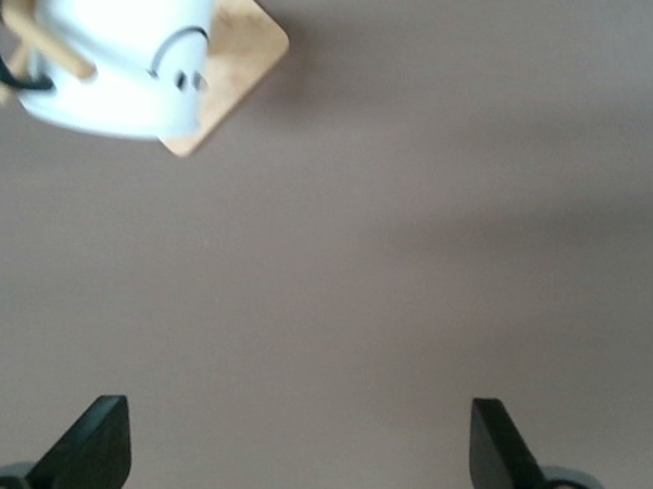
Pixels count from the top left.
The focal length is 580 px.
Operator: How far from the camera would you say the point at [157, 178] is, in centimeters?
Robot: ~58.6 cm
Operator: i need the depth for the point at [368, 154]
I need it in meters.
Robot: ~0.561 m
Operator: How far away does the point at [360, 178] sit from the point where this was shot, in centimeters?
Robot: ~56.7 cm
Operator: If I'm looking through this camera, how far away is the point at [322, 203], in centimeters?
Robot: ~57.6 cm
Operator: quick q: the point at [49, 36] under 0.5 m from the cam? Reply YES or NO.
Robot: YES
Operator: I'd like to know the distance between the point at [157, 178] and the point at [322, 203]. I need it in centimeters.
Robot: ~17.0 cm
